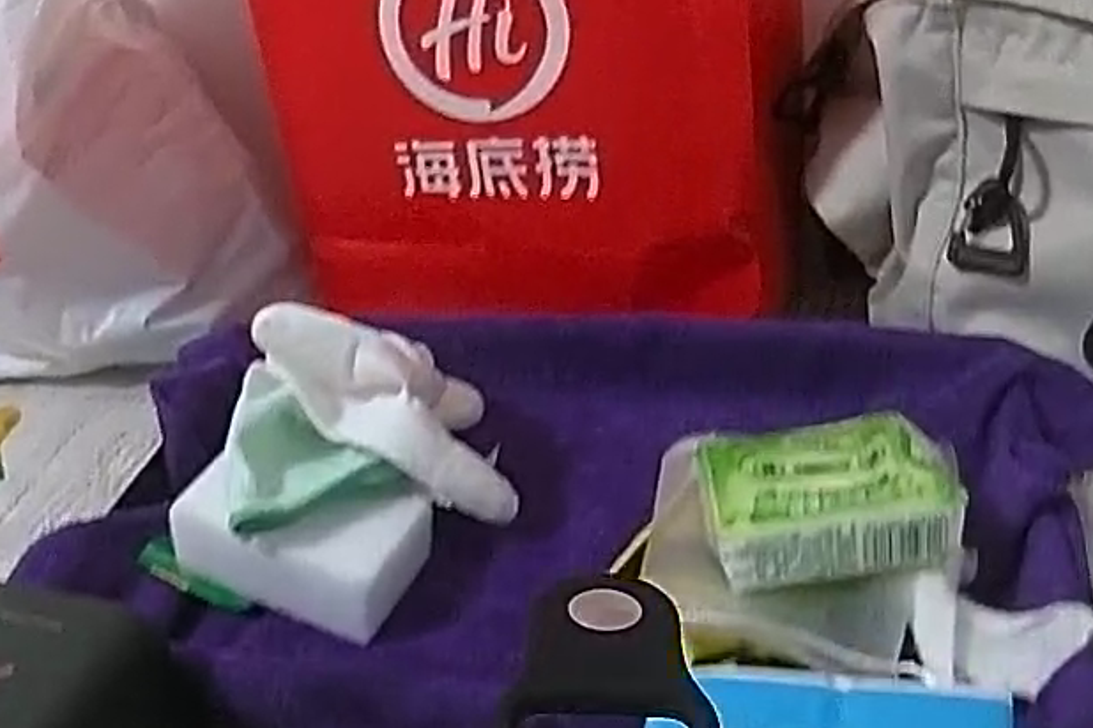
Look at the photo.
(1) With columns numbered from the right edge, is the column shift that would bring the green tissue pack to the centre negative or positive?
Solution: positive
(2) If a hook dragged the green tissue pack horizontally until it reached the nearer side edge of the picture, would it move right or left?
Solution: right
